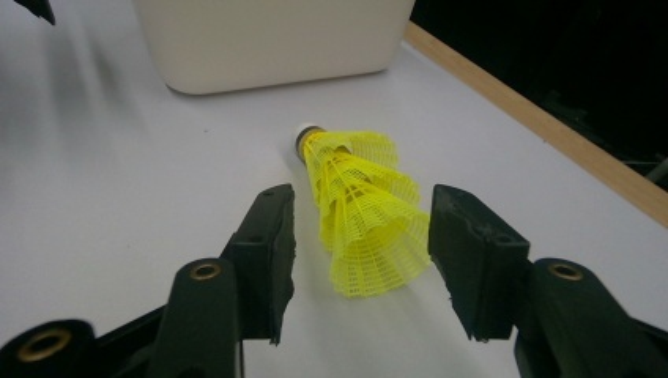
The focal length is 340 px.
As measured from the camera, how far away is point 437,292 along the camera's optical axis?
0.206 m

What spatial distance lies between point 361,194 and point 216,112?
16.9 cm

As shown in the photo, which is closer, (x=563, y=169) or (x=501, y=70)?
(x=563, y=169)

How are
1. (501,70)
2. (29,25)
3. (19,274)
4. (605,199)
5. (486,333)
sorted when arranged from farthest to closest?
(501,70) > (29,25) > (605,199) > (19,274) > (486,333)

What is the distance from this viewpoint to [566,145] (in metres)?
0.372

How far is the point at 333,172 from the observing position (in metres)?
0.197

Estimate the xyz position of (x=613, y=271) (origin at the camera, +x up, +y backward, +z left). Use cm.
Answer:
(-5.8, -23.9, -19.7)

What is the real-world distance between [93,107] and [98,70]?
0.184ft

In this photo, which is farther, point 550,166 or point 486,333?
point 550,166

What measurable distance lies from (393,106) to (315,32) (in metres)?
0.101

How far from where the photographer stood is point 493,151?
31.3 cm

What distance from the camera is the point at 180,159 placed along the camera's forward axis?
24.7cm

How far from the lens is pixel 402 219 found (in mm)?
199

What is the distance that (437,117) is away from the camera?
0.337 meters

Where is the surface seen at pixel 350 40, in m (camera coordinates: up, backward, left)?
(0.139, -0.319, -0.016)

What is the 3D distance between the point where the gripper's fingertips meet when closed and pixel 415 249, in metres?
0.103

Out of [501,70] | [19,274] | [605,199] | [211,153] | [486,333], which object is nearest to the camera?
[486,333]

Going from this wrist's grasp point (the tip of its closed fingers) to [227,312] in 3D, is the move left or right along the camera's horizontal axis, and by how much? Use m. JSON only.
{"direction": "left", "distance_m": 0.026}

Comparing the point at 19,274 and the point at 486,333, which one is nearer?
the point at 486,333

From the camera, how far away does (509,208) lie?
0.872 ft

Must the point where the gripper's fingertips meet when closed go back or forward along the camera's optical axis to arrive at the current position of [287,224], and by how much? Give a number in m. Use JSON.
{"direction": "back", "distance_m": 0.023}

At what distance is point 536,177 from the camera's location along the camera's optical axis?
0.298 m

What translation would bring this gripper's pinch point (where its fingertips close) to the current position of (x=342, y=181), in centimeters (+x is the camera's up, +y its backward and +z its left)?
(1.0, -7.6, 0.4)

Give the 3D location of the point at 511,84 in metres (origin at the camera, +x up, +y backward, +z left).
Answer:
(0.413, -1.345, -0.702)

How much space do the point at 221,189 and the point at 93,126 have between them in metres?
0.115

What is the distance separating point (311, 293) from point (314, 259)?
2.3 cm

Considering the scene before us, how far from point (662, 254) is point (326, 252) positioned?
10.17 inches
